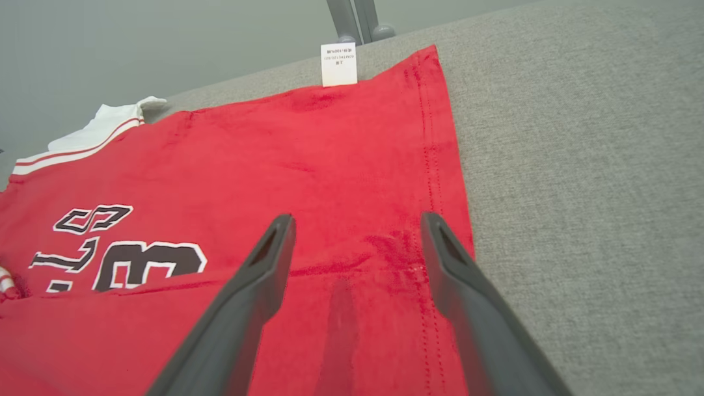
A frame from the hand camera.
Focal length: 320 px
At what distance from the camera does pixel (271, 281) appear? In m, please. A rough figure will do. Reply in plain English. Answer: Estimated at 0.08 m.
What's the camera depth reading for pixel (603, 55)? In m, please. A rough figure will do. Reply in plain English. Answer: Somewhere near 0.20 m.
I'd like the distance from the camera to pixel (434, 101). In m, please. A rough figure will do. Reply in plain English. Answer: About 0.20 m from the camera.
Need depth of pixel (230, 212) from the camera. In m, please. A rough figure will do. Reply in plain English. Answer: The depth is 0.19 m.
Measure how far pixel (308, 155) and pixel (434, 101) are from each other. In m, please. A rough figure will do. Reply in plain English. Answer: Estimated: 0.09 m.
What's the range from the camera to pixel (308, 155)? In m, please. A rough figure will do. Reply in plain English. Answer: Roughly 0.21 m from the viewpoint.
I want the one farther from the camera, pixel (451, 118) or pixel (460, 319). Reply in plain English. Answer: Pixel (451, 118), by depth.
